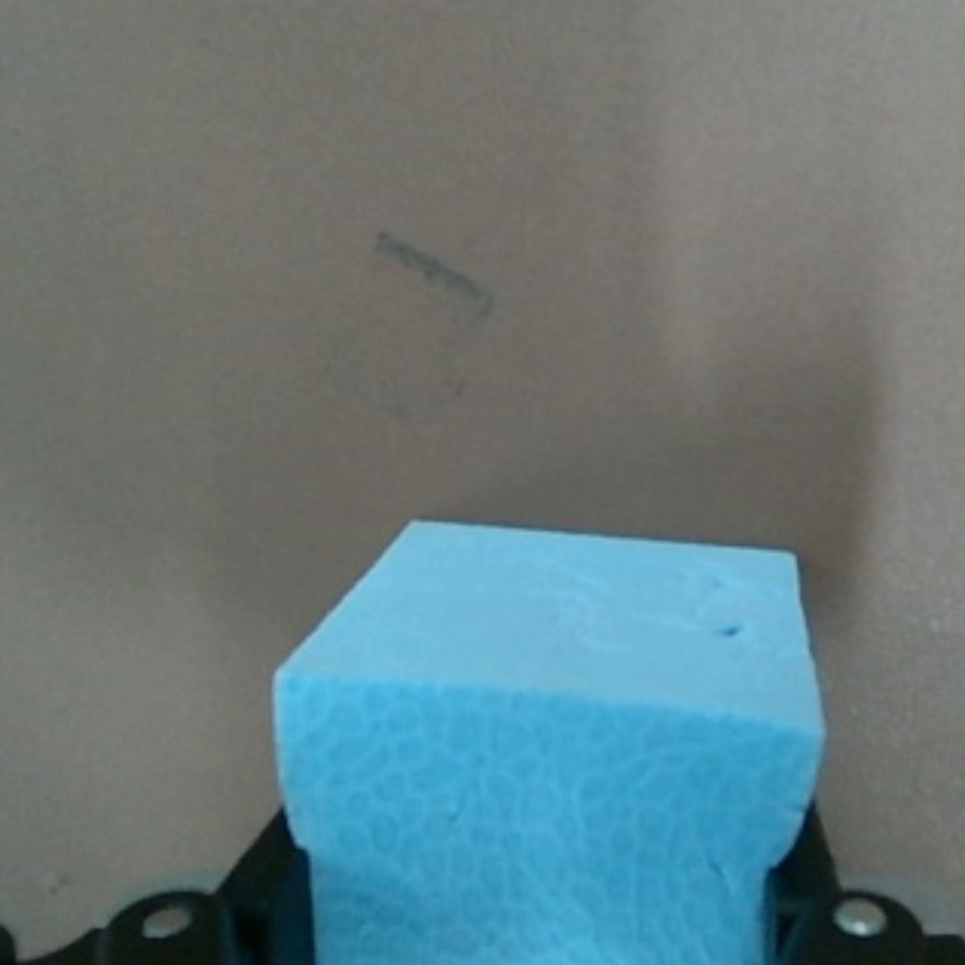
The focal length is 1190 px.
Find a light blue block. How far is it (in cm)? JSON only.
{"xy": [548, 734], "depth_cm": 12.3}
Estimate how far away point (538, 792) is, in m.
0.12
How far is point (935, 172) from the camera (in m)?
0.17
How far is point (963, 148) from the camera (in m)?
0.17
